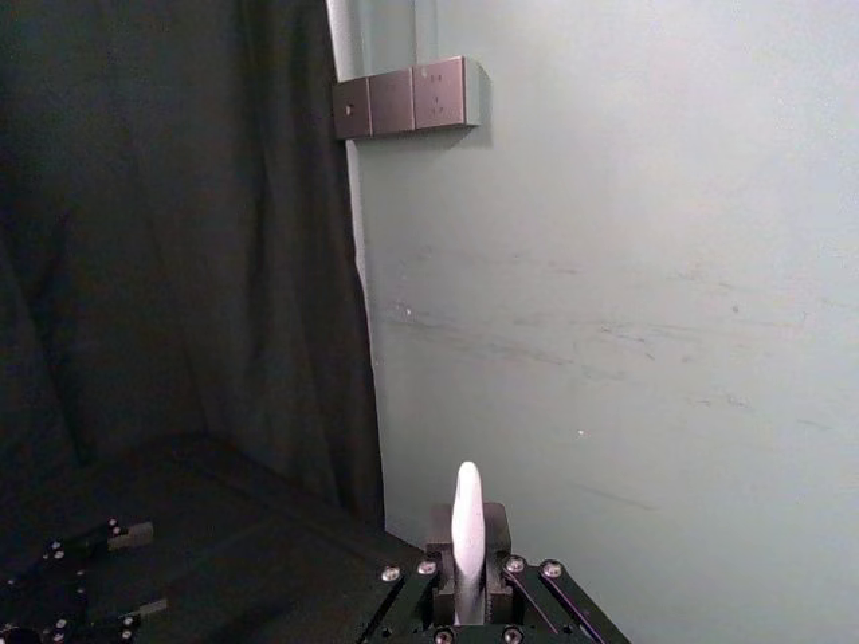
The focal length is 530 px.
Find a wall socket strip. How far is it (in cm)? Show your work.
Pixel: (403, 95)
Opposite edges: (405, 68), (412, 130)
Apparent span = √((412 − 405)² + (130 − 68)²) = 62 px
Real span ≈ 8.7 cm
Depth = focal length × real span / apparent span = 530 × 8.7 / 62 = 74.4 cm
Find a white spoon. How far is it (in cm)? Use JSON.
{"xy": [466, 530], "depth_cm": 14.1}
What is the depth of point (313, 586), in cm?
55.1
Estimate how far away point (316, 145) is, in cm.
87.9
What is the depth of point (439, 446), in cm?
96.1
